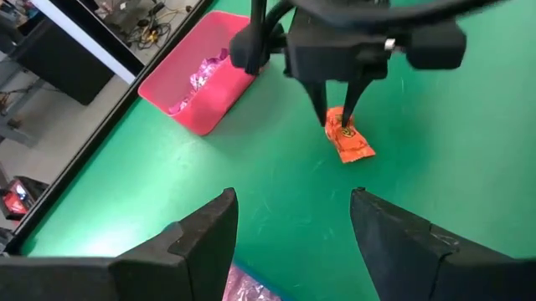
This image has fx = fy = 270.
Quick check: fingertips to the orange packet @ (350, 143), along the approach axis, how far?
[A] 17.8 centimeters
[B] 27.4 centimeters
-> A
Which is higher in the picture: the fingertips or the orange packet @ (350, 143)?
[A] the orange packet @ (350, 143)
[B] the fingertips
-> A
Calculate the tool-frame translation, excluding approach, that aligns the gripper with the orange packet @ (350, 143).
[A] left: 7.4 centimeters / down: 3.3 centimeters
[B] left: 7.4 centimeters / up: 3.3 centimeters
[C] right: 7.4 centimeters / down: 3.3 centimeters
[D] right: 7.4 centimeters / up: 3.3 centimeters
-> C
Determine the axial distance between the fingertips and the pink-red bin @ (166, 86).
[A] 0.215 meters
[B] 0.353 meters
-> B
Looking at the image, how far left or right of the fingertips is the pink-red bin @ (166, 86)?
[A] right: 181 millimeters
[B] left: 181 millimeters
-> B
